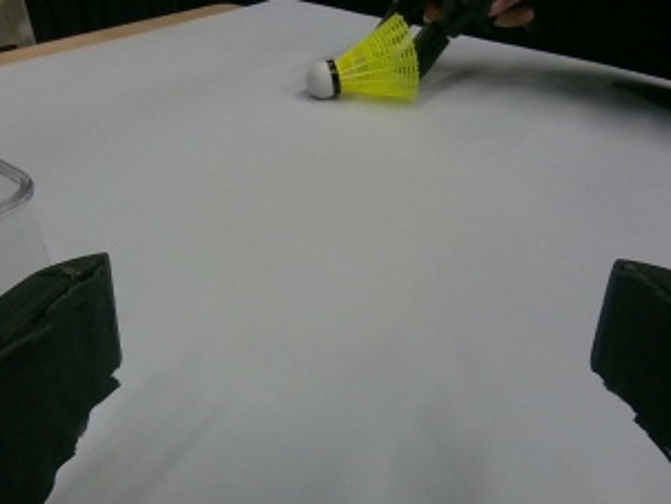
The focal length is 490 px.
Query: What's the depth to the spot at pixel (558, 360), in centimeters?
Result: Roughly 19.6 cm from the viewpoint.
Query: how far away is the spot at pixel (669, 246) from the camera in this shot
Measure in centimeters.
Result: It's about 26.9 cm away.
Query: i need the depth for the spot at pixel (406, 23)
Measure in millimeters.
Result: Close to 412 mm.
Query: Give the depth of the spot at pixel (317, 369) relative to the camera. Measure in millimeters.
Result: About 179 mm.
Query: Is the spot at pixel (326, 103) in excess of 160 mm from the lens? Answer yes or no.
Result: yes
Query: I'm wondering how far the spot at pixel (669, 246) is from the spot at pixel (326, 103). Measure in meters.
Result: They're about 0.242 m apart.
